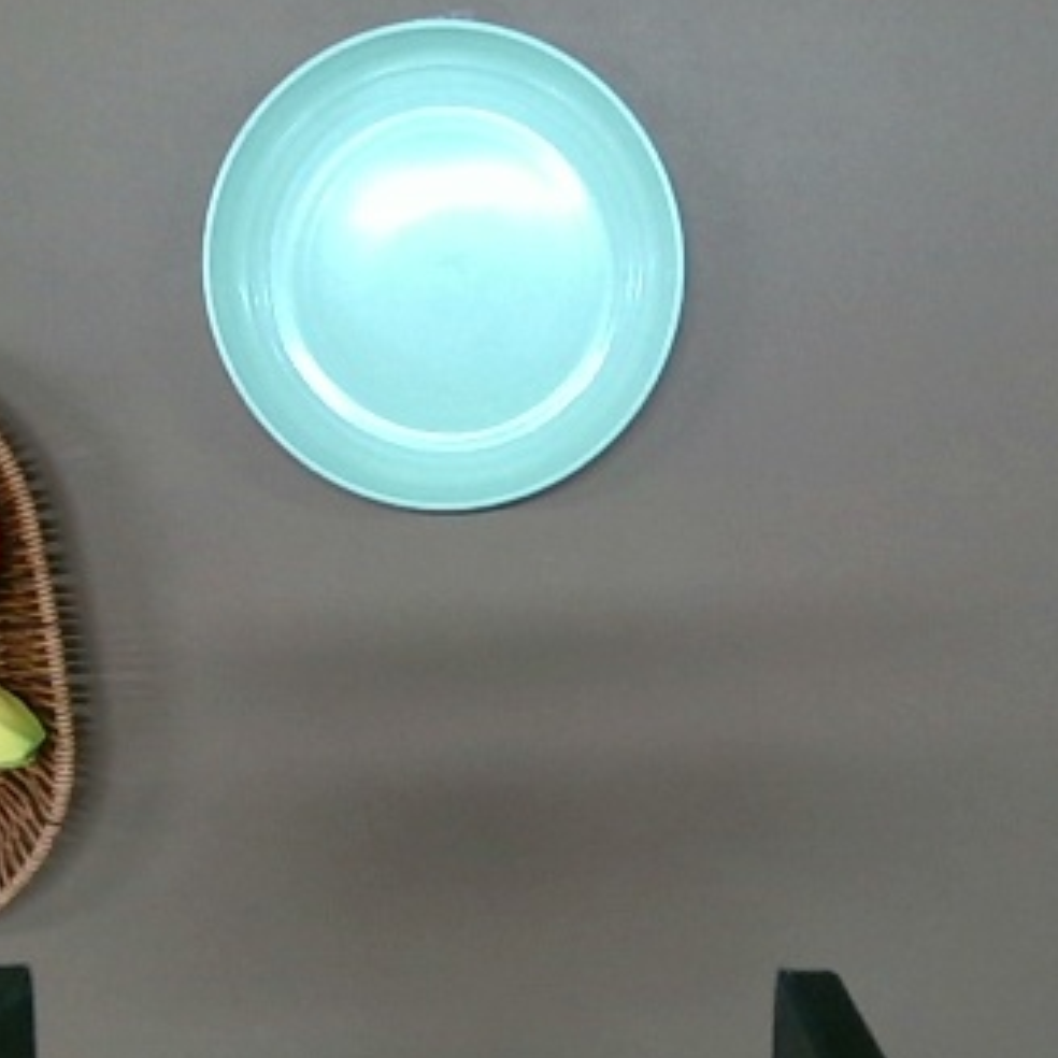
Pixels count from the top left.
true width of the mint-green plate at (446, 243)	197 mm
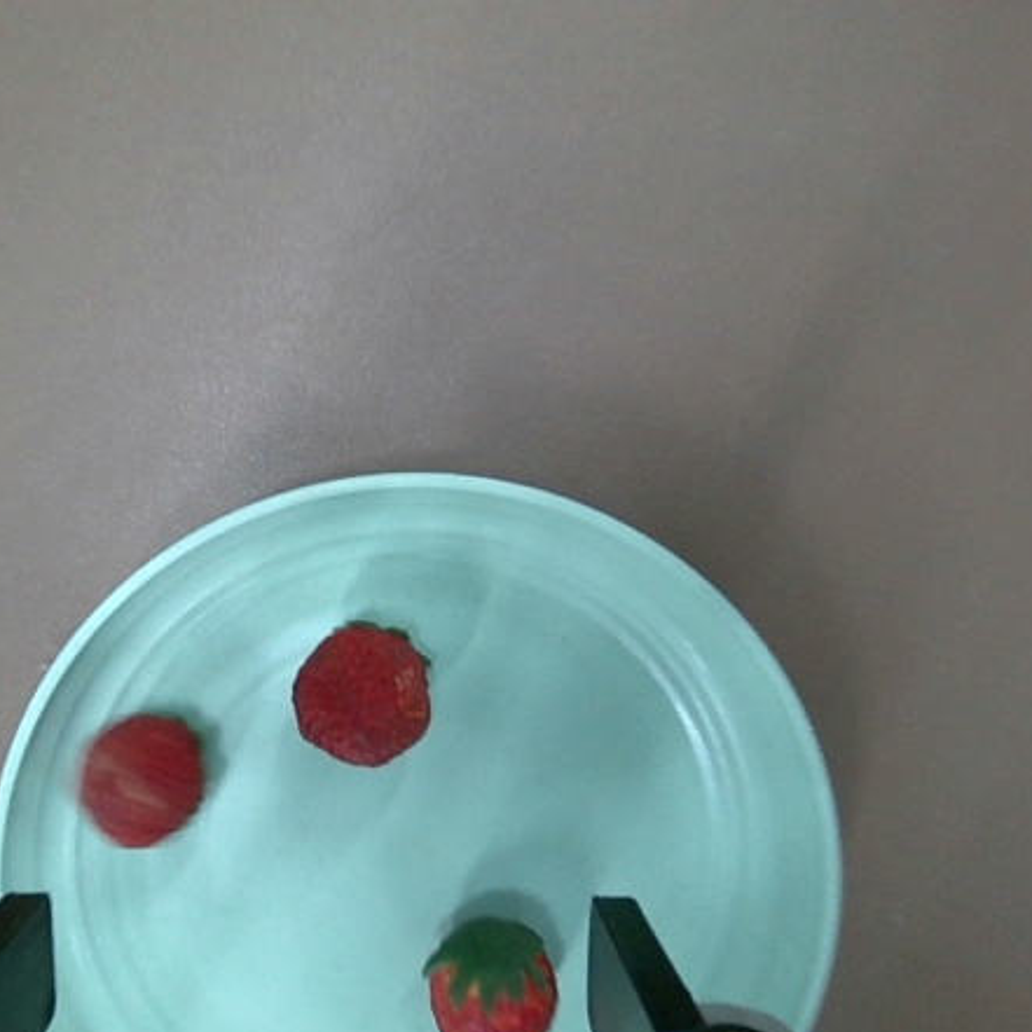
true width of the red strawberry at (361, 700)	30 mm
